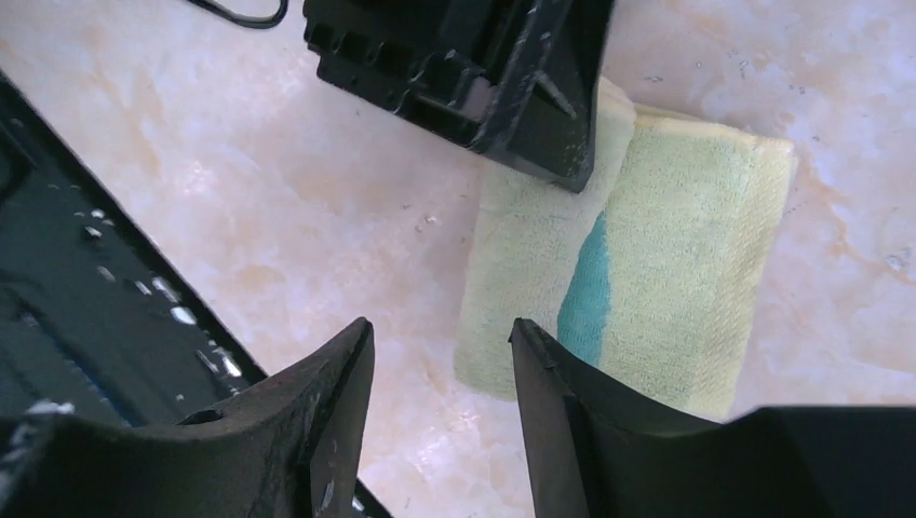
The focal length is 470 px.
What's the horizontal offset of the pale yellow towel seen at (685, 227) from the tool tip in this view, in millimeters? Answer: Right by 101 mm
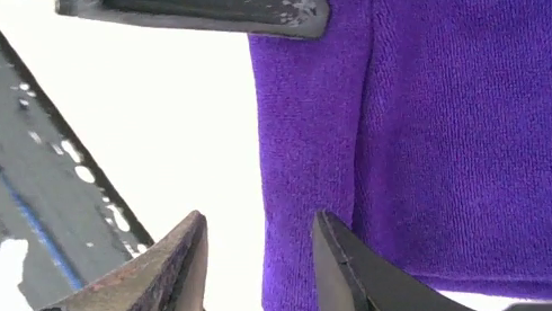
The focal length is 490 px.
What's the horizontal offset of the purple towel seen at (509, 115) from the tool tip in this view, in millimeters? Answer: Right by 78 mm
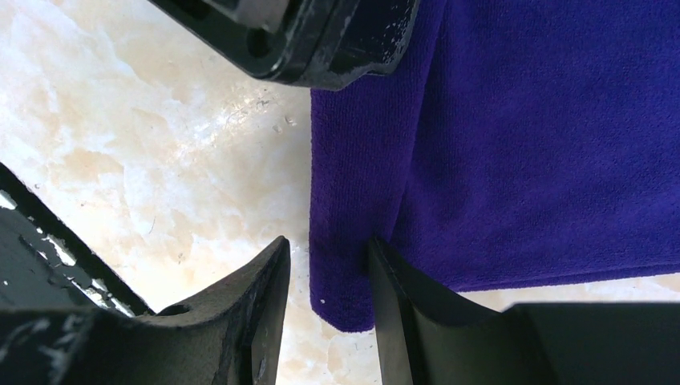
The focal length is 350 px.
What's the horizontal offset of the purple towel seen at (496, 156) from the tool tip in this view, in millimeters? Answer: Right by 69 mm
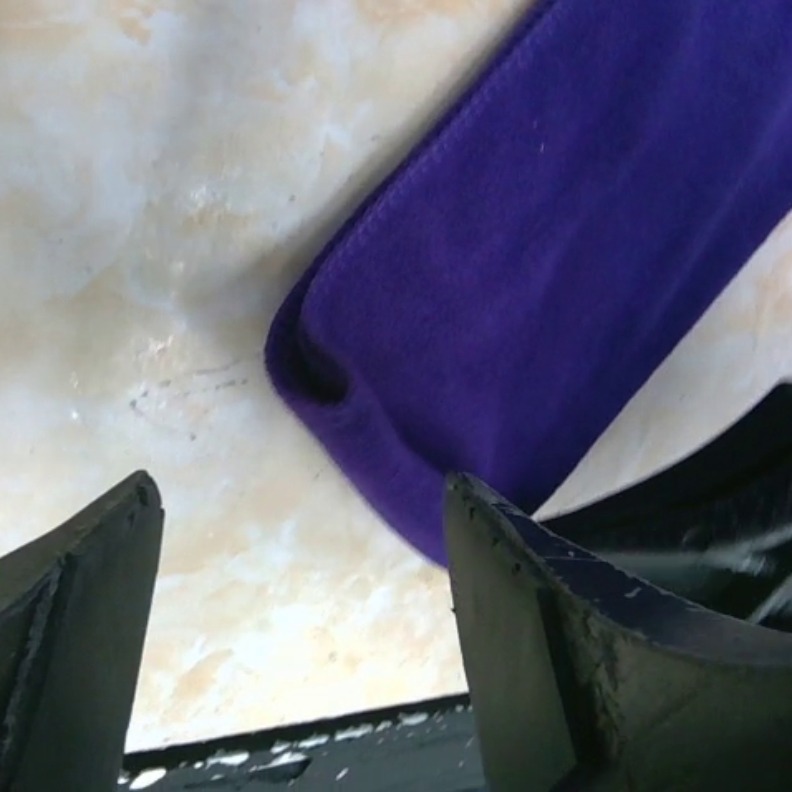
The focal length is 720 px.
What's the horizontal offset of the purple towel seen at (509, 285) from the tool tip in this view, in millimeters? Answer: Right by 67 mm
